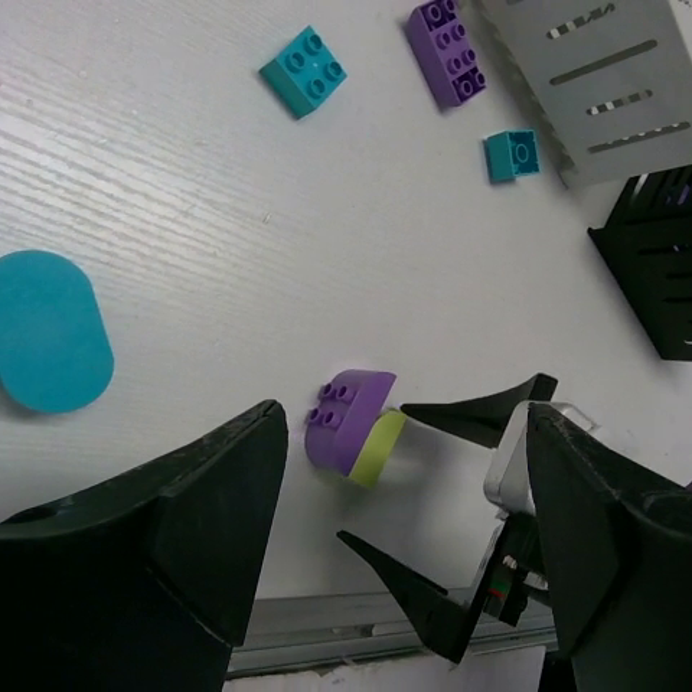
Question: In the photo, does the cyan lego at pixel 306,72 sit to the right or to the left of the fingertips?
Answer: left

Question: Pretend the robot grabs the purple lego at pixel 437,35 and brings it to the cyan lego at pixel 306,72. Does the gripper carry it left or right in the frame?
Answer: left

